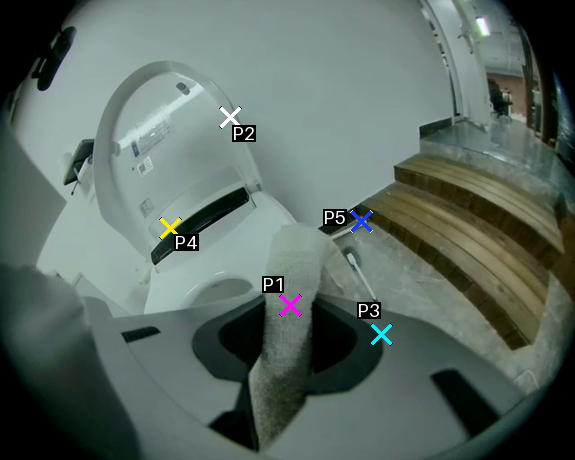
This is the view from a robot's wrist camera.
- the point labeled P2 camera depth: 22 centimeters
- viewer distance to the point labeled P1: 8 centimeters
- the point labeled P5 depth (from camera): 75 centimeters
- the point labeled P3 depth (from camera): 4 centimeters
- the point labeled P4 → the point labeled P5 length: 87 centimeters
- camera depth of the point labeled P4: 28 centimeters
